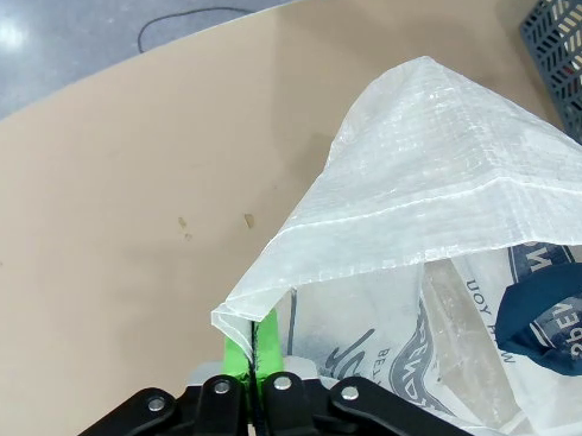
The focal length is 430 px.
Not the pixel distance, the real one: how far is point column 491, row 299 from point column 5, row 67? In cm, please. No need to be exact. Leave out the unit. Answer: 180
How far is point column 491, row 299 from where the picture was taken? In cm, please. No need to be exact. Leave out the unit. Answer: 33
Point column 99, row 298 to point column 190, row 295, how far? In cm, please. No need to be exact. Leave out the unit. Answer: 9
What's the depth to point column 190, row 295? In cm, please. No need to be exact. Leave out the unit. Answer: 36
